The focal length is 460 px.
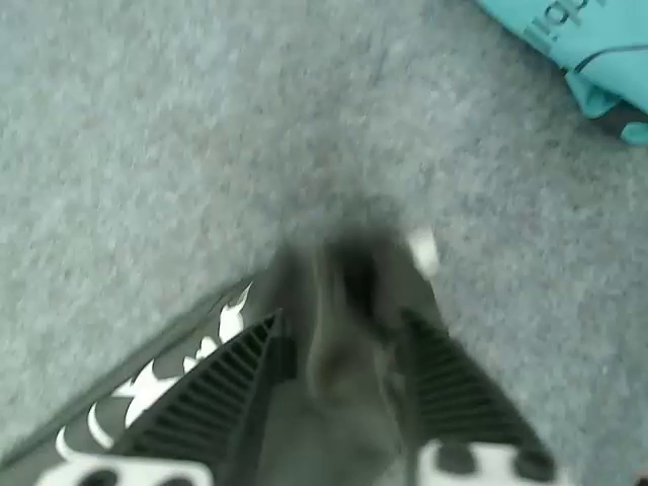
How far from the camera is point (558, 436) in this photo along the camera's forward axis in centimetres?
23.5

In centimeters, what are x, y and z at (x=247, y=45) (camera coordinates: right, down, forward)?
(-4.7, -12.6, 29.0)

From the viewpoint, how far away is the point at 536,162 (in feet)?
0.852

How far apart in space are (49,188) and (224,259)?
12.3 centimetres

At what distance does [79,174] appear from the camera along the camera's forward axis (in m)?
0.287

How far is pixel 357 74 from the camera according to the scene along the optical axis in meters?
0.279

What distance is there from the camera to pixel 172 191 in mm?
279

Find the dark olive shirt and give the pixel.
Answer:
(349, 282)

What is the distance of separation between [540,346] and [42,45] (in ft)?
1.192

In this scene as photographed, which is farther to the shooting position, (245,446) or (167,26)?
(167,26)

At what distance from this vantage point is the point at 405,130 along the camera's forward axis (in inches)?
10.64

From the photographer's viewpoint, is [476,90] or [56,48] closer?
[476,90]

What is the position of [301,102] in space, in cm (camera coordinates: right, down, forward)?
(-1.3, -8.6, 28.0)

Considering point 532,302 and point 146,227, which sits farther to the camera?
point 146,227

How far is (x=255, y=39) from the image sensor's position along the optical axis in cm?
29.0

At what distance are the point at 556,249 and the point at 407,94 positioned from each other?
12.2 cm

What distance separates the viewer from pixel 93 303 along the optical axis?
0.272 metres

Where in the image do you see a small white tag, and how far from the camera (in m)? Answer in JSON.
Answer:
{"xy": [423, 251], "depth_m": 0.257}

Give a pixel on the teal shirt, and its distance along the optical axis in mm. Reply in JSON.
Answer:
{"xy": [568, 30], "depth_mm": 246}

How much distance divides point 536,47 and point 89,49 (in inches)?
10.94
